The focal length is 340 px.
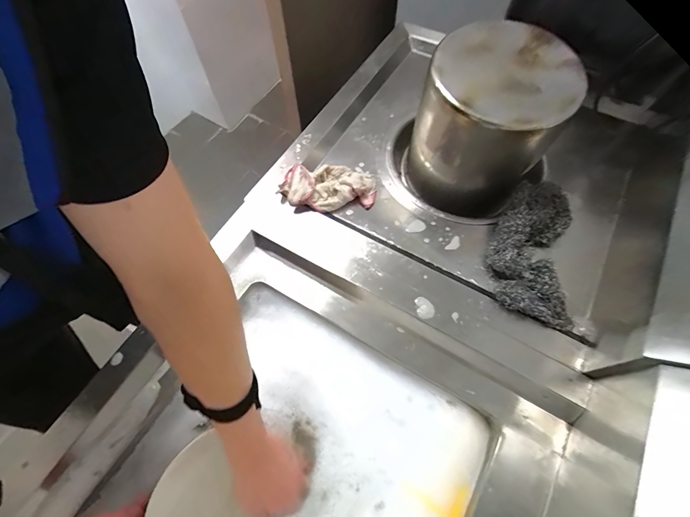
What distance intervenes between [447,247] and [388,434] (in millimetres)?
291

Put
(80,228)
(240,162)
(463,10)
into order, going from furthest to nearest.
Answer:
(240,162) > (463,10) > (80,228)

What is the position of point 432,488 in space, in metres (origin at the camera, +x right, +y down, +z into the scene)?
(0.111, 0.290, 0.430)

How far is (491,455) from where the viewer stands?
42.9cm

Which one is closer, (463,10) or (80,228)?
(80,228)

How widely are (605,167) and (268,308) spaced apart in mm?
681

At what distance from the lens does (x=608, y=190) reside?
0.693m

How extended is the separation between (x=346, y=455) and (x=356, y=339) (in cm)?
15.0

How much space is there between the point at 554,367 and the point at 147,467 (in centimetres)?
54.6

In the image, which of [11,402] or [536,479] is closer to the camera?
[536,479]

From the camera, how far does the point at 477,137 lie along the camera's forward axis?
52.8 centimetres

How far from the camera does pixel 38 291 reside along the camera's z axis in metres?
0.413

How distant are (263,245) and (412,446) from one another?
35.5cm

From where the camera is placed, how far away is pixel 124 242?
0.822 ft

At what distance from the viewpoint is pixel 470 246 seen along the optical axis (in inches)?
21.56

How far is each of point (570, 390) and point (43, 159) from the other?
0.558m

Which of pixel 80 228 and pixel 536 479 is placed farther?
pixel 536 479

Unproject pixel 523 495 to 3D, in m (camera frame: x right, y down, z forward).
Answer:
(0.210, 0.280, 0.403)

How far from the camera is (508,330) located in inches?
18.27

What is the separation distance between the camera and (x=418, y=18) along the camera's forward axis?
80.2cm

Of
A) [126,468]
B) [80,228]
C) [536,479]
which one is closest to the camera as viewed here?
[80,228]

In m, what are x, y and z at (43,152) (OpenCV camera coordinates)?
(-0.161, -0.057, 0.183)

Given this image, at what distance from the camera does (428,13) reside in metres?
0.764
